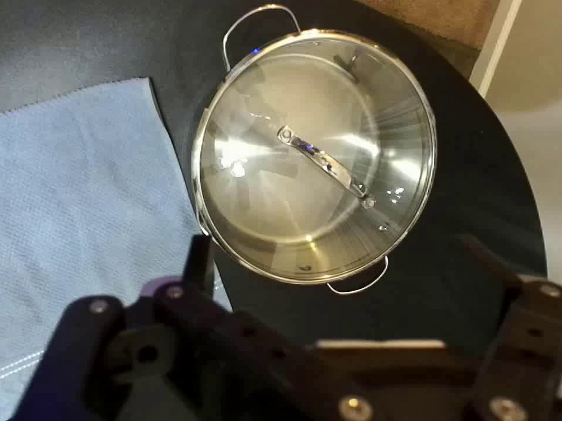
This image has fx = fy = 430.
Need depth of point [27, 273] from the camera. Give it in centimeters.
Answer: The z-distance from the camera to point [27, 273] is 48.0 centimeters.
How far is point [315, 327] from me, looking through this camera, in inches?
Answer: The distance from the camera to point [315, 327] is 23.7 inches.
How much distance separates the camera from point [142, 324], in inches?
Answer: Point [142, 324] appears at a camera distance of 4.3 inches.
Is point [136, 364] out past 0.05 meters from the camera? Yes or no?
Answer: yes
